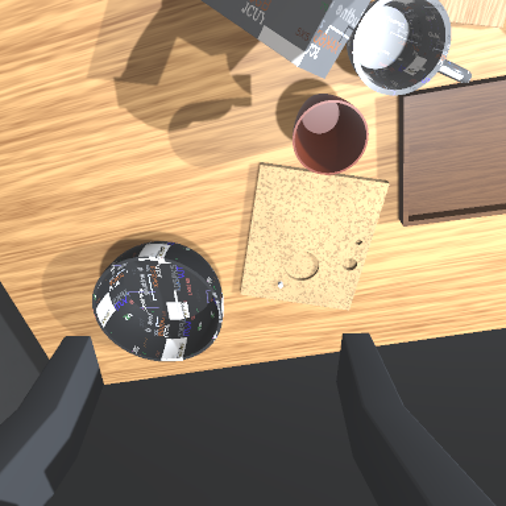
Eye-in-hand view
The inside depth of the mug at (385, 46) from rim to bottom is 0.08 meters.
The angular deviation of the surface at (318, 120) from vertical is 90 deg.
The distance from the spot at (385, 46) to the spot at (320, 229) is 0.19 meters.
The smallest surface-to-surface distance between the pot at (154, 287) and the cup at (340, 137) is 0.17 meters.
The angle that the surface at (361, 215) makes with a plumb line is 90 deg.
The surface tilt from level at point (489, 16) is 0 deg.
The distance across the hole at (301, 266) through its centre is 0.04 meters.
